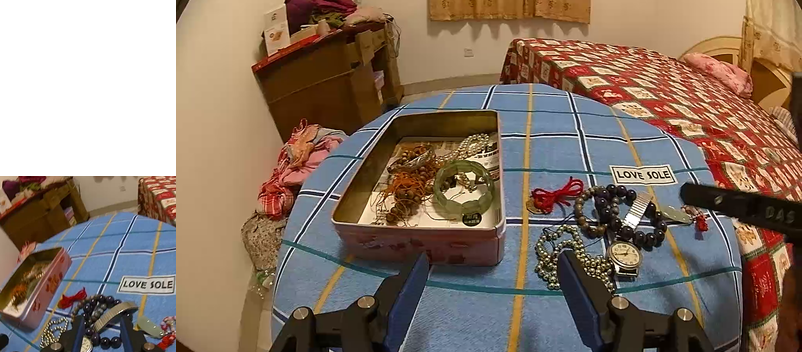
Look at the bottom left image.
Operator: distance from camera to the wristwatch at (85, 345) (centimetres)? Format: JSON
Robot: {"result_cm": 16.7}
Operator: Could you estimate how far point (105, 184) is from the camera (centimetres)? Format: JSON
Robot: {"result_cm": 194.1}
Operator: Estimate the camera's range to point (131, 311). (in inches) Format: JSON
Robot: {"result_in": 7.3}
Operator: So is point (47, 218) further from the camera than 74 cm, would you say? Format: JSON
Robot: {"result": true}
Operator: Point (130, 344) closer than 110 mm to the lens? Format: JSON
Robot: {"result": true}
